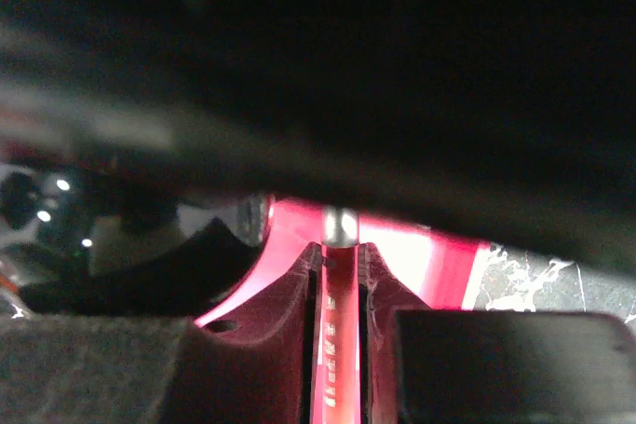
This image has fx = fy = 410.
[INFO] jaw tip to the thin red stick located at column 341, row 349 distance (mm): 34
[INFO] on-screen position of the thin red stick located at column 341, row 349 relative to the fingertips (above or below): below
